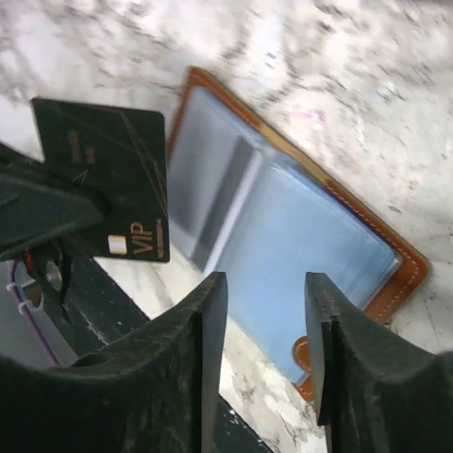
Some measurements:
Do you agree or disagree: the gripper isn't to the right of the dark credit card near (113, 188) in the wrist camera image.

disagree

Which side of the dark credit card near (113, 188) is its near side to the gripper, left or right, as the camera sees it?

right

